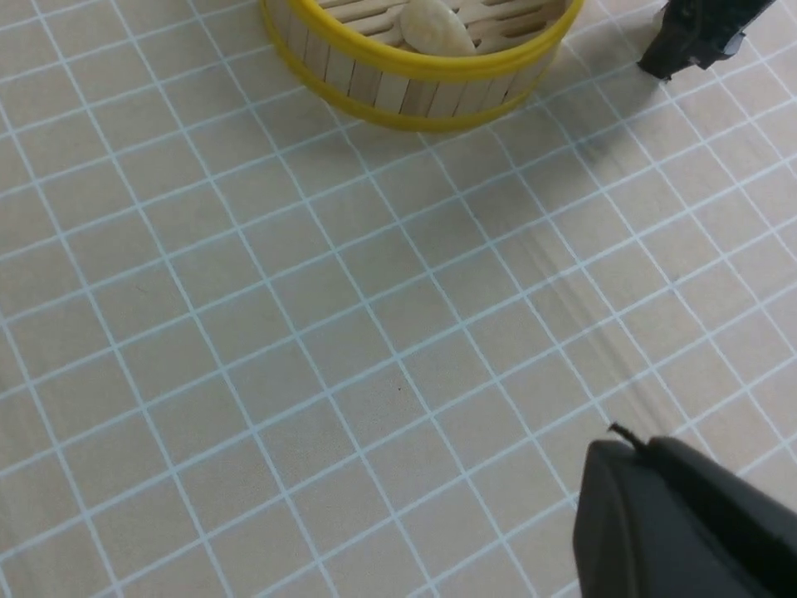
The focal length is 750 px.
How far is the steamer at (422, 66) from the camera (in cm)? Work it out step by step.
Real size ≈ 17.8 cm
Edge pixels: (288, 66), (548, 66)
Size in pixels = 548 - 288 = 260 px
Distance = focal length · real size / size in pixels = 750 · 17.8 / 260 = 51.3 cm
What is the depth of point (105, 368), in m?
0.42
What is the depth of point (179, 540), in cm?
39.7
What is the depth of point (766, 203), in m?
0.55
